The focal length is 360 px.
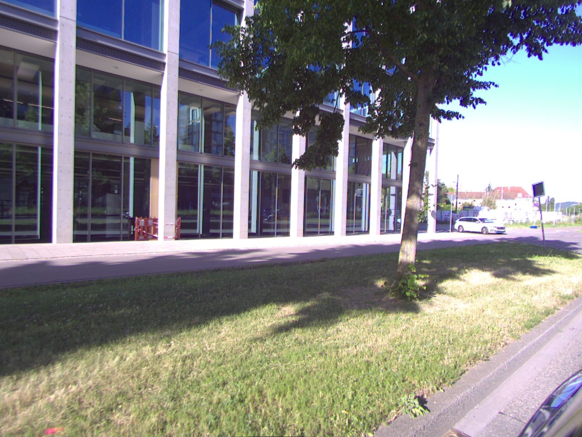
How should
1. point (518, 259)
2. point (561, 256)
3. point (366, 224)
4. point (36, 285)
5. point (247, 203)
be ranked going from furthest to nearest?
point (366, 224) > point (247, 203) > point (561, 256) > point (518, 259) > point (36, 285)

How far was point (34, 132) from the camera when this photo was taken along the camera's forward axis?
12.6 meters

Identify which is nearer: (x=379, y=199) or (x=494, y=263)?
(x=494, y=263)

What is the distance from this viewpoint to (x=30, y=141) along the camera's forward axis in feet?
41.7

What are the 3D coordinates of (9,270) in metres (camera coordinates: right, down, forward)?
(-5.86, 1.04, 7.24)

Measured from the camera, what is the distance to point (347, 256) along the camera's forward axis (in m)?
11.8

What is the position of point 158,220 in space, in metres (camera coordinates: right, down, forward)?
(-5.78, 0.07, 15.40)

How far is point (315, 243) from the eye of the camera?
16.1 m

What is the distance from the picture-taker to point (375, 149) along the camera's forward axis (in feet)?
81.0

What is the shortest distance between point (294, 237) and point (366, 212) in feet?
34.7

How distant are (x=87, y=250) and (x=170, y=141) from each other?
5.69 m

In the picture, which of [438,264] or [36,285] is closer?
[36,285]

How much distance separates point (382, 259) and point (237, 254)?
439 centimetres

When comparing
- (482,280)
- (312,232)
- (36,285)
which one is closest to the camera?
(36,285)

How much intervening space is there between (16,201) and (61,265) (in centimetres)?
657

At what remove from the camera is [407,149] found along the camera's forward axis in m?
27.4

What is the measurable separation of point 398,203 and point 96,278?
1145 inches

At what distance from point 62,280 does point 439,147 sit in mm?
29416

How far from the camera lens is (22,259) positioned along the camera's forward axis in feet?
27.8

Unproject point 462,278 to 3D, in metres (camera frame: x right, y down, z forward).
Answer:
(3.75, 1.26, 8.11)

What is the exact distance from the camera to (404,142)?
28683 mm

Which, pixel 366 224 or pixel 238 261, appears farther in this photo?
pixel 366 224

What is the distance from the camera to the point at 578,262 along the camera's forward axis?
1155 cm
